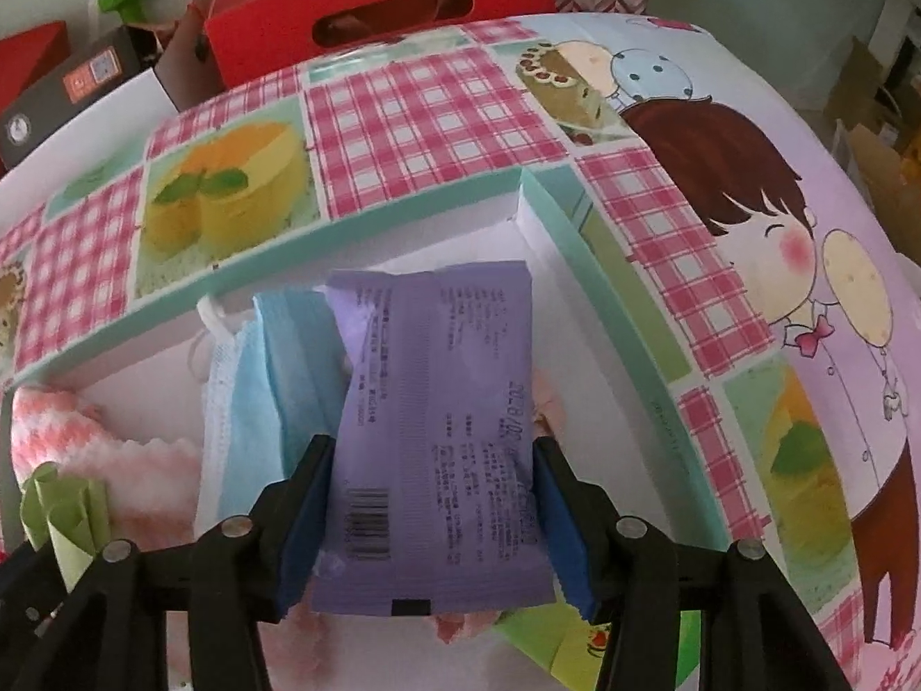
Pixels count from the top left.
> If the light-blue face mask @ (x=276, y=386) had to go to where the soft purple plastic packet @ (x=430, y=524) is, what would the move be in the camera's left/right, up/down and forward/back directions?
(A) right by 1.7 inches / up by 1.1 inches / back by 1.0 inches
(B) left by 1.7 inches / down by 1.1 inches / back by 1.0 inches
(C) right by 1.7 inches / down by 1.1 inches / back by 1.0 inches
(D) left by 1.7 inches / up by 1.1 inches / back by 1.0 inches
C
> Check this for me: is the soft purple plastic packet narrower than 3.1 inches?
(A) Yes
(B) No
A
